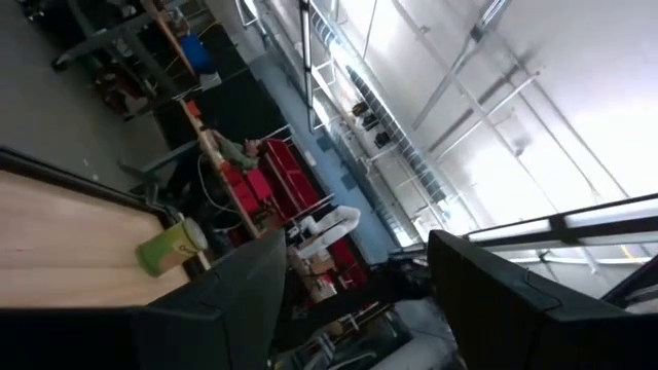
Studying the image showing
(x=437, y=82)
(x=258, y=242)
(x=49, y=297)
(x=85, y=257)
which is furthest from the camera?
(x=437, y=82)

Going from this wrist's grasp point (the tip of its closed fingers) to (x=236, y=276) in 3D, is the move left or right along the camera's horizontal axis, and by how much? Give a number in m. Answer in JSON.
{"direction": "left", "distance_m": 0.030}

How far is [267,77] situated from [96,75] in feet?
7.561

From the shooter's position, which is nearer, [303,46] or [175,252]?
[175,252]

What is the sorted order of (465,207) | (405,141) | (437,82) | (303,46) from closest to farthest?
(437,82) < (465,207) < (405,141) < (303,46)

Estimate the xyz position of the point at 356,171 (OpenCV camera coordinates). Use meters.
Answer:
(0.382, -0.261, 5.093)

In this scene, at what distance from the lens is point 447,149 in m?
3.803

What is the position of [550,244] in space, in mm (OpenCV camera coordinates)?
(1283, 327, 1929)

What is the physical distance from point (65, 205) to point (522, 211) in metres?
3.559

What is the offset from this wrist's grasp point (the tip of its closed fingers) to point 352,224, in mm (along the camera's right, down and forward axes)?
(172, 296, 2785)

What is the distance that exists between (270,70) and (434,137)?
285.6 cm

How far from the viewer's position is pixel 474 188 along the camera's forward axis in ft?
12.211

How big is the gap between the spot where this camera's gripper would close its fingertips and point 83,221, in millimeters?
524

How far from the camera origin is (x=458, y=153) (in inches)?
144.41

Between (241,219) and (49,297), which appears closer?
(49,297)

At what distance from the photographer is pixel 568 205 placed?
8.921 feet

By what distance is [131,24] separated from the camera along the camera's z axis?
11.118ft

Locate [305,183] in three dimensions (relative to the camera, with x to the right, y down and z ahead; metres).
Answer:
(-0.308, -0.058, 4.066)

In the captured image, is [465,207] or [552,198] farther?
[465,207]

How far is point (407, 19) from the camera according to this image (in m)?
2.995

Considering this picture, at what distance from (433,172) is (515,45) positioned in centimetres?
170.9

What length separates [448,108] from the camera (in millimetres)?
3424

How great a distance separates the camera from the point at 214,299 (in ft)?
0.199

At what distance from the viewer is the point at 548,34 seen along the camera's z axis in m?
2.163

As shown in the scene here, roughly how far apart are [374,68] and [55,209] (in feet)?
13.889

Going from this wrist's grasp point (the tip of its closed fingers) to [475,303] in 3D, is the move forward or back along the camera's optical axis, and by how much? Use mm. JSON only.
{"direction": "back", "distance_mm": 31}

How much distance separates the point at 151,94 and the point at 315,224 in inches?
103.66
